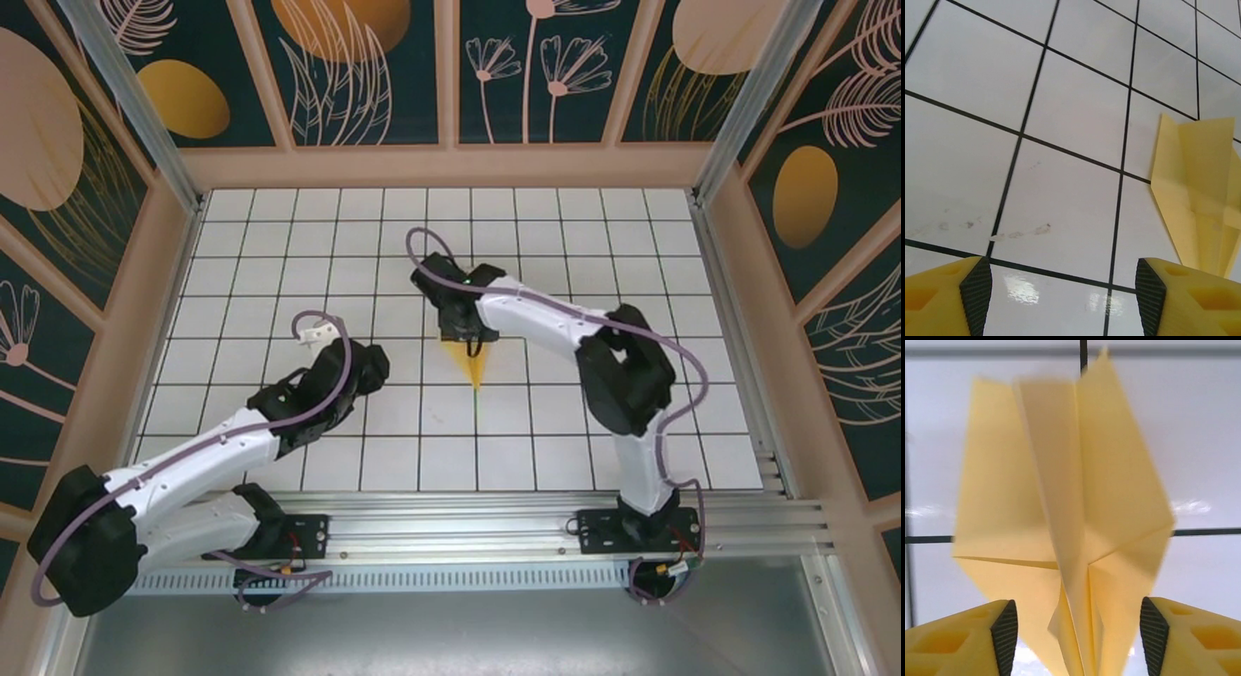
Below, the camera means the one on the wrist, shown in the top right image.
1. What lateral correction lines the TCP up with the plane located at <1198, 188>? No need to be exact.
14 centimetres right
2. How much approach distance remains between the fingertips and the plane located at <1198, 188>? No need to be exact.
18 centimetres
